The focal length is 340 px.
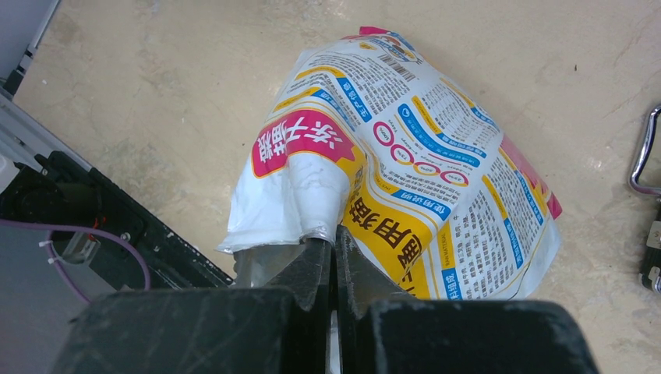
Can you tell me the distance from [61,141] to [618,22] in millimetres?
776

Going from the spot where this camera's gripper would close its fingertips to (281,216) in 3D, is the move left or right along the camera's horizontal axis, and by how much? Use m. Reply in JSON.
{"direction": "left", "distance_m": 0.024}

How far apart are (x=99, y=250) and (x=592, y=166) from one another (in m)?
0.68

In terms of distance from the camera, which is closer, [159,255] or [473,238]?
[473,238]

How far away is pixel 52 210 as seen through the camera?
42.2 cm

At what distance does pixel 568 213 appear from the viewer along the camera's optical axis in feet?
1.27

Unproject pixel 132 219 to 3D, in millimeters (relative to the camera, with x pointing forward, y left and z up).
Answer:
(494, 300, -41)

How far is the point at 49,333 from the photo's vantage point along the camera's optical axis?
20.97 inches

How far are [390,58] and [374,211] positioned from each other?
0.16 meters

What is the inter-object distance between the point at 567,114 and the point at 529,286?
24.2 cm

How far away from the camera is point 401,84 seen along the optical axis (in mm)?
241

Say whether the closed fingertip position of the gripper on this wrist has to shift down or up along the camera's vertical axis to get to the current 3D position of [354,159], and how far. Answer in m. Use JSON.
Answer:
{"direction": "up", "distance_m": 0.041}

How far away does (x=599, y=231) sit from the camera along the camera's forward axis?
381 millimetres

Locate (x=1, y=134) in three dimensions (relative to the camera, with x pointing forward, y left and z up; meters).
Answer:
(0.549, 0.550, 0.094)

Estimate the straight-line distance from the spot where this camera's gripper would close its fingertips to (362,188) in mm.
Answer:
40

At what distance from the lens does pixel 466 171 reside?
21.5 centimetres

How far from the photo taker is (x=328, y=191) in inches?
5.47

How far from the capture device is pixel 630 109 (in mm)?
373

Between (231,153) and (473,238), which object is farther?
(231,153)

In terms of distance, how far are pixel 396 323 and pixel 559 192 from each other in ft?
1.44

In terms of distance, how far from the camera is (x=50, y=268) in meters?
0.53

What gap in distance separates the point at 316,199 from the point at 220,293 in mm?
102

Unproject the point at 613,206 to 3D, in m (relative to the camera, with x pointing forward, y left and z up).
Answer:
(0.378, -0.313, -0.016)

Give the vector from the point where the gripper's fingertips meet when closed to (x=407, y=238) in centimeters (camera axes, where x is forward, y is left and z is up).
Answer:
(2.2, -3.7, 0.2)

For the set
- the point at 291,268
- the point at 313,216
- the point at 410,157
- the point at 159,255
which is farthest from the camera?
the point at 159,255

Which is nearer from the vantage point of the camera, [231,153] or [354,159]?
[354,159]

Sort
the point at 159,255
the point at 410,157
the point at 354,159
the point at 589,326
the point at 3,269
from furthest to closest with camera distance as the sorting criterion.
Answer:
1. the point at 3,269
2. the point at 159,255
3. the point at 589,326
4. the point at 410,157
5. the point at 354,159
